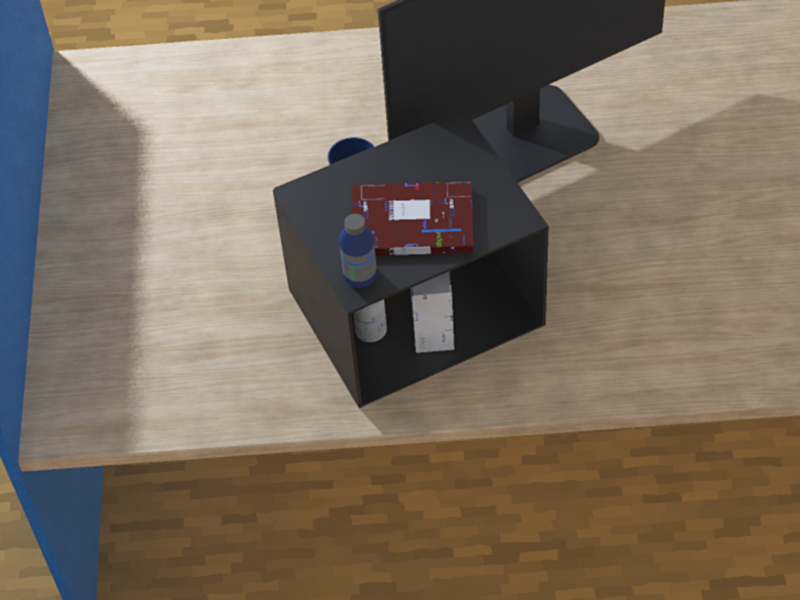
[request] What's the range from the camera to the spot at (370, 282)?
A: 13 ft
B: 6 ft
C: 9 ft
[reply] C: 9 ft
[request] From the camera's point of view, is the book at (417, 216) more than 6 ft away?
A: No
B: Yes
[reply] B: Yes
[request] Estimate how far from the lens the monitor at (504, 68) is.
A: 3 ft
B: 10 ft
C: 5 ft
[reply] B: 10 ft
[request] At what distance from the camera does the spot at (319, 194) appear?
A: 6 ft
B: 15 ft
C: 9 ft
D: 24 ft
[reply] C: 9 ft
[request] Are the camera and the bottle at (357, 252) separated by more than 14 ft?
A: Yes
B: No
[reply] B: No
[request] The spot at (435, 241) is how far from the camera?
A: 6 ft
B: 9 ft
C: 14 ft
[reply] B: 9 ft
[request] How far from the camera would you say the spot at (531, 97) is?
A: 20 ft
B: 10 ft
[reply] B: 10 ft
